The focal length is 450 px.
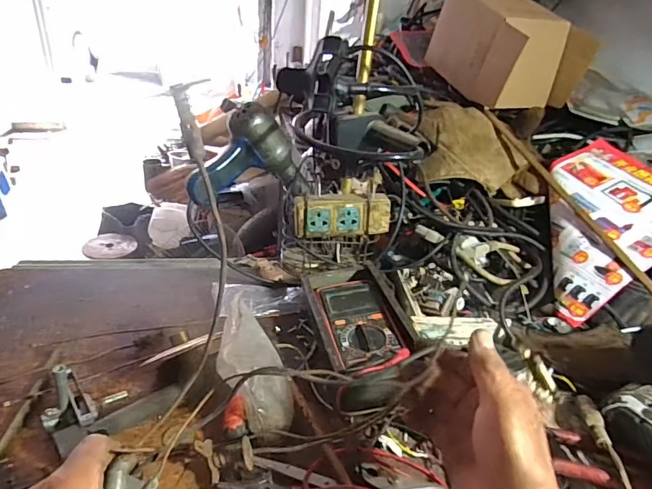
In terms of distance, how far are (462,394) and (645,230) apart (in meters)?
0.431

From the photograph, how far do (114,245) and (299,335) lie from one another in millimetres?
1589

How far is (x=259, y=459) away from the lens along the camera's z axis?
1.337 feet

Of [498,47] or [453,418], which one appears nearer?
[453,418]

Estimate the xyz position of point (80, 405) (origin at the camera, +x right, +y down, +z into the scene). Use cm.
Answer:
(-23.1, 15.1, 40.6)

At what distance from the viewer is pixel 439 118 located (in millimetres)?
746

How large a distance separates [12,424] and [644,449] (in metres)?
0.576

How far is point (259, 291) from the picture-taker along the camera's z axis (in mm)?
632

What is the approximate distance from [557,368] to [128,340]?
0.507 m

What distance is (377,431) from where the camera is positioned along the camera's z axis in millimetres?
460

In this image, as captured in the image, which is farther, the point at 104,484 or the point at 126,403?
the point at 126,403

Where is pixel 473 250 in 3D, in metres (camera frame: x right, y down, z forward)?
(0.208, 0.010, 0.642)

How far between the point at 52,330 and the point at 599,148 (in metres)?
0.846

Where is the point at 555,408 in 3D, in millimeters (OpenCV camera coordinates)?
(246, 177, 486)

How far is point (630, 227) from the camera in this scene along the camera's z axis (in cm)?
62.3

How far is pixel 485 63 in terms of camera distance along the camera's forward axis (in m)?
0.765

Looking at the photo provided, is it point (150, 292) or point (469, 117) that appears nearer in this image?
point (150, 292)

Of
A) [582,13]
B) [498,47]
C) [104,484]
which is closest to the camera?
[104,484]

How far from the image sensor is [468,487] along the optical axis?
31.1cm

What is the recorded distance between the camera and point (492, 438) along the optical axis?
0.298 m

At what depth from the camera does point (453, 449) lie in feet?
1.189

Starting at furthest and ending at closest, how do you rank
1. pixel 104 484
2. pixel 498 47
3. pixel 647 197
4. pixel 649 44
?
pixel 649 44 > pixel 498 47 > pixel 647 197 > pixel 104 484

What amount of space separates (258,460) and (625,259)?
509 millimetres
